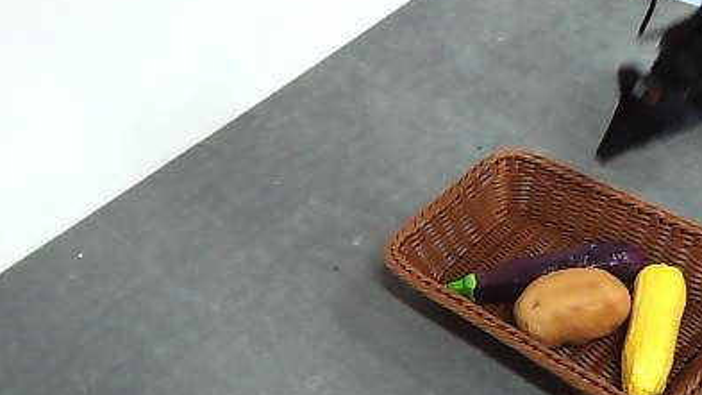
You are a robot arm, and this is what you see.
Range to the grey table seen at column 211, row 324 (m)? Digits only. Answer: 0.767
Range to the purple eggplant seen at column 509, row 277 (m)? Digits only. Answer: 0.707
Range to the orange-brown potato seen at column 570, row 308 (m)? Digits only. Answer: 0.652
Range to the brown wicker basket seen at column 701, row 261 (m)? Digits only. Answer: 0.690
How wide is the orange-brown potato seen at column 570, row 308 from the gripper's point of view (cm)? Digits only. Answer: 6.2
